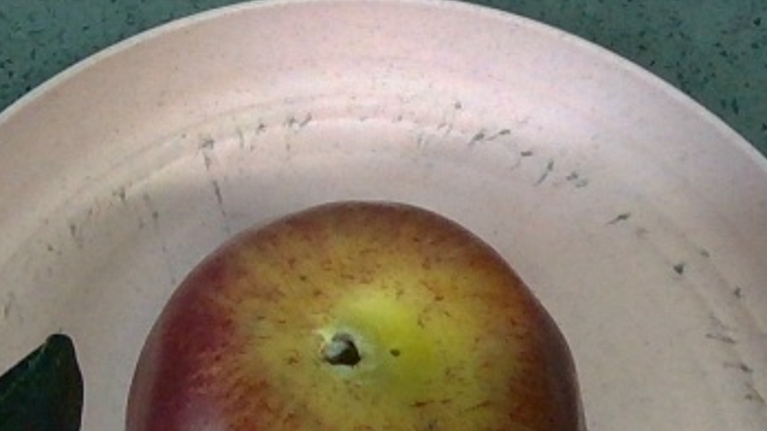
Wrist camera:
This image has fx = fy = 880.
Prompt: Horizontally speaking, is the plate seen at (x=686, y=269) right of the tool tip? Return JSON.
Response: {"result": true}

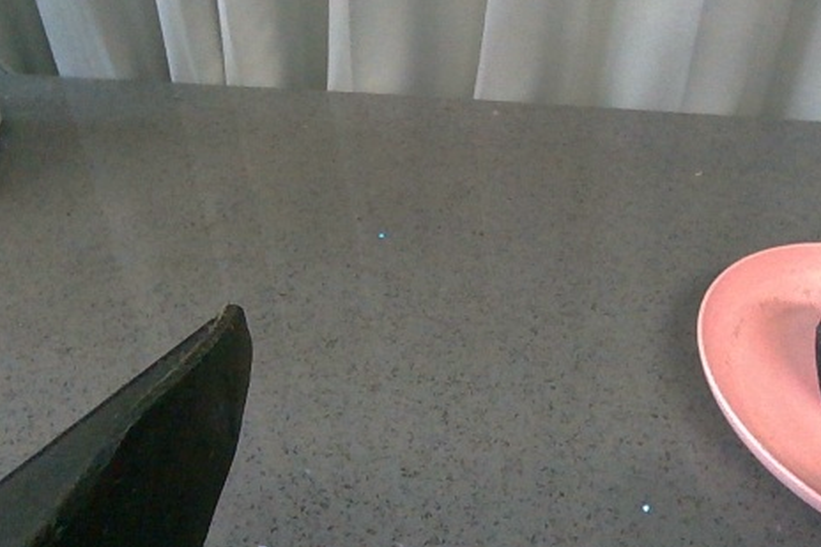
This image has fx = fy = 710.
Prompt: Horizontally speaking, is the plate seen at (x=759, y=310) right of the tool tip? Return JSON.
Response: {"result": true}

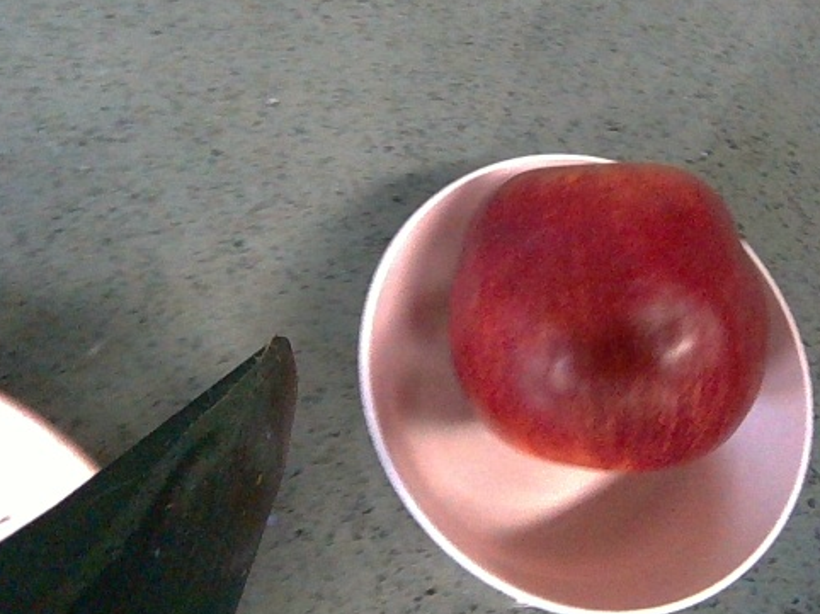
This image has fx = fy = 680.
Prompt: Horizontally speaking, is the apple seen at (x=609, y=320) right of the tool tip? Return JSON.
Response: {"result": true}

